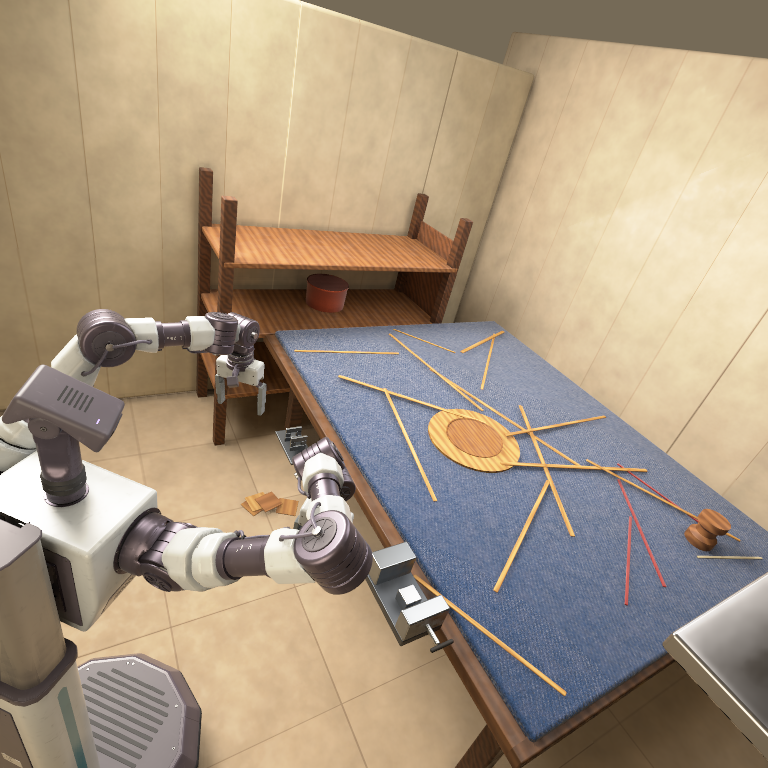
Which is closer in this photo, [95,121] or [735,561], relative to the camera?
[735,561]

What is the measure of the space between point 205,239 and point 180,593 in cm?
168.3

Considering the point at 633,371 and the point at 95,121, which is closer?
the point at 95,121

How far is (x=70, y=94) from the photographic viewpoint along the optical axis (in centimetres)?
198.5

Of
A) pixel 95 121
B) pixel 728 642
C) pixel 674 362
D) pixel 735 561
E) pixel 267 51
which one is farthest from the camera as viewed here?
pixel 674 362

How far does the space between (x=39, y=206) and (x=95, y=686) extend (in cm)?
194.7

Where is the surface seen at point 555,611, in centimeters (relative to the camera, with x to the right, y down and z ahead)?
(50.8, 67.4, 143.8)

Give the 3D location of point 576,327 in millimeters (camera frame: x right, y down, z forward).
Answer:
(1133, -333, 2854)

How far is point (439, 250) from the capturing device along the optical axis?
292.3cm

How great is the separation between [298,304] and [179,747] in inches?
81.29

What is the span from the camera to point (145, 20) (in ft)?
6.442

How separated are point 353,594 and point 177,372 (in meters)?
1.692

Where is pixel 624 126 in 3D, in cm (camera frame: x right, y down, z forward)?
(123.3, -132.1, 248.7)

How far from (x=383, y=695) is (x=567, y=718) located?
2.782ft

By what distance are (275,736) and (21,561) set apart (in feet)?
4.378

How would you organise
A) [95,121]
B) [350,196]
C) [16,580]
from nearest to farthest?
[16,580] < [95,121] < [350,196]

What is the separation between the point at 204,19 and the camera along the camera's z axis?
2048 mm

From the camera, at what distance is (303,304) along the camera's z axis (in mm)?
2813

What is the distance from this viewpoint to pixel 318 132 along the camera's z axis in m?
2.522

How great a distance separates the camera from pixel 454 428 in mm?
2076

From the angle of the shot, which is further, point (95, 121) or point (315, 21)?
point (315, 21)

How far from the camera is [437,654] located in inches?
78.65

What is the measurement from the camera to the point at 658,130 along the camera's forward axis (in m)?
2.345
